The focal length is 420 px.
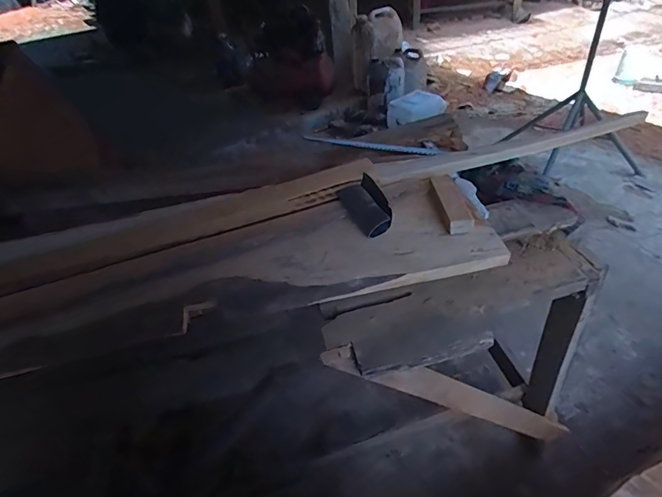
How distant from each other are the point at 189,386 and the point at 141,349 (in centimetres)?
11.2

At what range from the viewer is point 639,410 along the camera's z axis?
1065 mm

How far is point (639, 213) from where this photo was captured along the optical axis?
1834 millimetres

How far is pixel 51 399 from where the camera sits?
56.0 cm

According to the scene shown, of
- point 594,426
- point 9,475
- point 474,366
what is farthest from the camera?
point 474,366

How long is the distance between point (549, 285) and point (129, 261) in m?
0.64

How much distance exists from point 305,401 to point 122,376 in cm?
73.2

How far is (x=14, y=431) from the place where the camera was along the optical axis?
54.3cm

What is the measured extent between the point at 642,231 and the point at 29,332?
2.04 meters

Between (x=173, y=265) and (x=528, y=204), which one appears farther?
(x=528, y=204)

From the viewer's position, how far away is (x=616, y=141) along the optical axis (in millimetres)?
2365

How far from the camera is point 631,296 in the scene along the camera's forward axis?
139.3 centimetres

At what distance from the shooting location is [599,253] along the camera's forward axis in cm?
157.1

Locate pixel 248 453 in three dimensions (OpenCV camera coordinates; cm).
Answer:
(-23.8, 58.6, 119.3)

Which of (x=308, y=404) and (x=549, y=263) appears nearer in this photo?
(x=549, y=263)

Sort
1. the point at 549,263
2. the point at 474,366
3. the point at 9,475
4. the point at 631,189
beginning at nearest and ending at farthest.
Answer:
the point at 9,475
the point at 549,263
the point at 474,366
the point at 631,189

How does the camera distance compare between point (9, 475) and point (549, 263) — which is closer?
point (9, 475)

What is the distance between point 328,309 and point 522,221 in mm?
330

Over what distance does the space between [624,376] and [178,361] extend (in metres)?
1.23

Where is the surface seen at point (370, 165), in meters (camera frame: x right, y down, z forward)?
(0.065, -0.136, 0.684)

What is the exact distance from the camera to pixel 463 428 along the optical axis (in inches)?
42.88

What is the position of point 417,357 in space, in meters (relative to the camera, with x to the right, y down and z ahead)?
(0.118, 0.148, 0.565)

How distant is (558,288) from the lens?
63.6 cm
